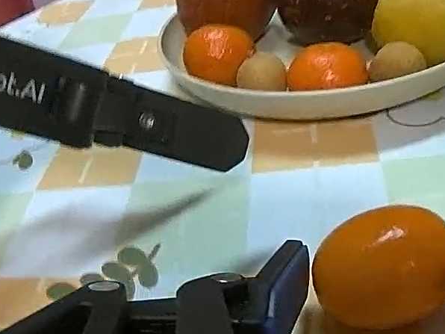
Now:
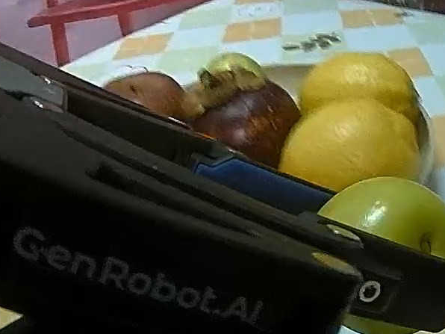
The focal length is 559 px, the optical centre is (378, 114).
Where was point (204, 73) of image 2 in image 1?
out of view
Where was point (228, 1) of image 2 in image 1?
out of view
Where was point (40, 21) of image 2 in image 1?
out of view
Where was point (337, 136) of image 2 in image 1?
out of view
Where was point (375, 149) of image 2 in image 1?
out of view
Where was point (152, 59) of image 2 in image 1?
out of view
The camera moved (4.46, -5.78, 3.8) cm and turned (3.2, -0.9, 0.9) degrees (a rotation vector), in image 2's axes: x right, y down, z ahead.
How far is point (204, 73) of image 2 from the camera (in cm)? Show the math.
Match in image 1: out of view, so can't triangulate
Depth by eye ~ 25.7 cm
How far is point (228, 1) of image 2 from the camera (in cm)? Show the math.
Match in image 1: out of view, so can't triangulate
Depth by eye ~ 58.0 cm
